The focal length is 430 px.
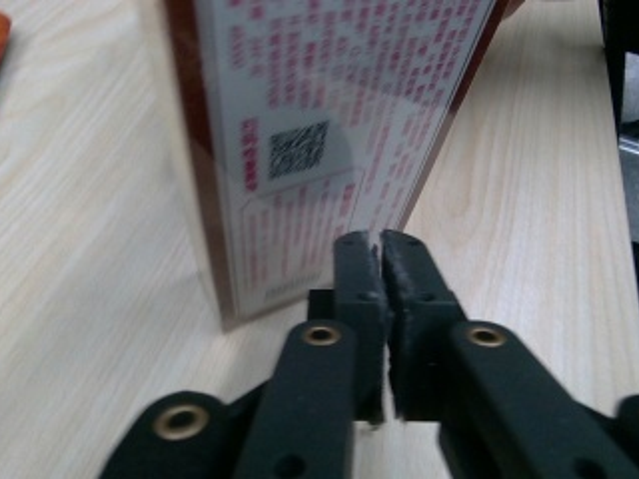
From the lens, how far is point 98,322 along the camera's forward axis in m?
0.125

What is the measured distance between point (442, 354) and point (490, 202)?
11.0 cm

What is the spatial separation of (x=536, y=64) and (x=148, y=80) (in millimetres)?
189

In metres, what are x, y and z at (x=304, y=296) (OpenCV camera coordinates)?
(-0.004, 0.017, 0.132)

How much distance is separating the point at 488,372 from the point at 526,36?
0.774 ft

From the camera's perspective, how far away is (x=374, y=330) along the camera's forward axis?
7.4cm

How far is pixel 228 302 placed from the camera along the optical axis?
115 millimetres

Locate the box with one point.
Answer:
(334, 140)

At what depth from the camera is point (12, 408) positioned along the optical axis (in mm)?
111

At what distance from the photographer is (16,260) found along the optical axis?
13.2 centimetres

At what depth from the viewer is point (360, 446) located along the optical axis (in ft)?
0.374

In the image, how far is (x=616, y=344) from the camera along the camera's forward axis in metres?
0.138

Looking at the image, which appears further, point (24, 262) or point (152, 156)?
point (152, 156)

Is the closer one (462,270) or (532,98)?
(462,270)

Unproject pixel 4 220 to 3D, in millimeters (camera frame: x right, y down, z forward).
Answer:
(-99, -6, 139)

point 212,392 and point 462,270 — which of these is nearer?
point 212,392

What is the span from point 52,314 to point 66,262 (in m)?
0.017

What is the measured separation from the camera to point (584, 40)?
237 mm
